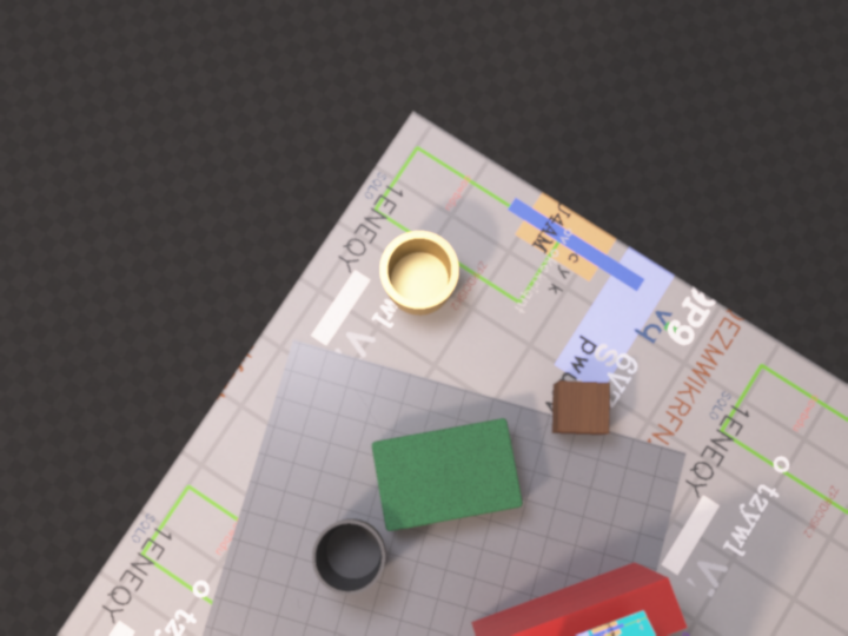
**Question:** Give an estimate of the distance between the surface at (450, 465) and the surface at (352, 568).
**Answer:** 4.1 inches.

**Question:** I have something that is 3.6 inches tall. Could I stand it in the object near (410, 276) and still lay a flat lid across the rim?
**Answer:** No.

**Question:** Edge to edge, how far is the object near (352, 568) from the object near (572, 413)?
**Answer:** 5.5 inches.

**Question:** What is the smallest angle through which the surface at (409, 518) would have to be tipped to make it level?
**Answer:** 0 degrees.

